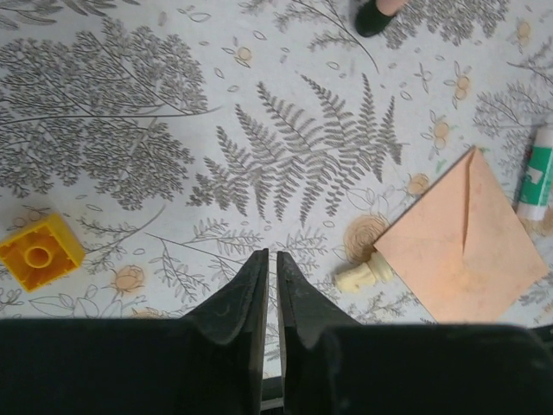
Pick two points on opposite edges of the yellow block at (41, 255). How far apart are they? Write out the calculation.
Physical span: about 3.3 cm
Opposite edges: (26, 228), (55, 279)
Apparent span = sqrt((55 - 26)^2 + (279 - 228)^2) = 59 px
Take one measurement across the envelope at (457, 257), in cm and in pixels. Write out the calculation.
Physical span: about 11.0 cm
Opposite edges: (416, 295), (511, 209)
Apparent span = sqrt((511 - 416)^2 + (295 - 209)^2) = 128 px
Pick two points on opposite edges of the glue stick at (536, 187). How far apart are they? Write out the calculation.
Physical span: about 7.4 cm
Opposite edges: (529, 219), (551, 129)
Apparent span = sqrt((551 - 529)^2 + (219 - 129)^2) = 93 px
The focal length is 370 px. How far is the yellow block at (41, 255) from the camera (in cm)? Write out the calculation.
Depth = focal length * physical span / apparent span = 370 * 3.3 / 59 = 20.7 cm
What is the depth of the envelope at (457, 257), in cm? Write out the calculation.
Depth = focal length * physical span / apparent span = 370 * 11.0 / 128 = 31.8 cm
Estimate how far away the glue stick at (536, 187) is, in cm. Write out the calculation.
Depth = focal length * physical span / apparent span = 370 * 7.4 / 93 = 29.4 cm
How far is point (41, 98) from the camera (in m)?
0.20
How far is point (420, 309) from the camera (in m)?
0.32
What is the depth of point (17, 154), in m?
0.21
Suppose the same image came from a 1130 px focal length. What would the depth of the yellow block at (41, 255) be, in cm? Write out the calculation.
Depth = focal length * physical span / apparent span = 1130 * 3.3 / 59 = 63.2 cm
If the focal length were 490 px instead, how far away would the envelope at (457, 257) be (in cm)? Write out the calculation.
Depth = focal length * physical span / apparent span = 490 * 11.0 / 128 = 42.1 cm
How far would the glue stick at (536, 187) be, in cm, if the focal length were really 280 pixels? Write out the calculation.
Depth = focal length * physical span / apparent span = 280 * 7.4 / 93 = 22.3 cm
